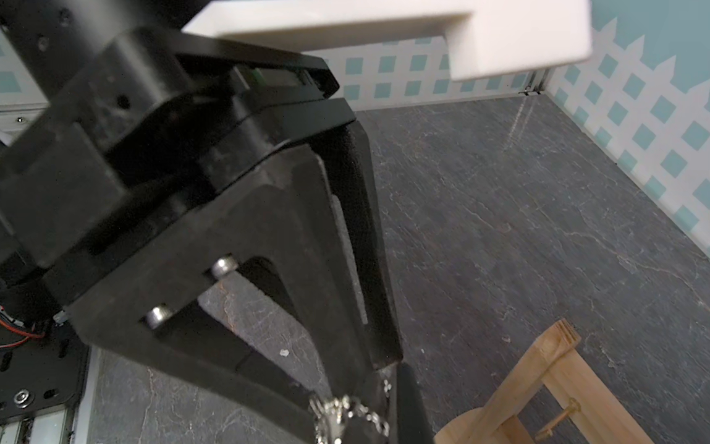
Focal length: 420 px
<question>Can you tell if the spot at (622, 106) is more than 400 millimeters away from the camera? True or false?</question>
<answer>True.</answer>
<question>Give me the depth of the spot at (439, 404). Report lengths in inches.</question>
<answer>15.5 inches.</answer>
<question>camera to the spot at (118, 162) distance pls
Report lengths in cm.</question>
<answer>8.8 centimeters.</answer>
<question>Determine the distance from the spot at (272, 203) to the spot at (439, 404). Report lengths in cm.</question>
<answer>35.1 centimeters.</answer>
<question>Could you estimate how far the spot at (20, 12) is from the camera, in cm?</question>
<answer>10.2 centimeters.</answer>
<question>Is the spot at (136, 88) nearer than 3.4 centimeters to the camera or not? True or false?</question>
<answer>False.</answer>
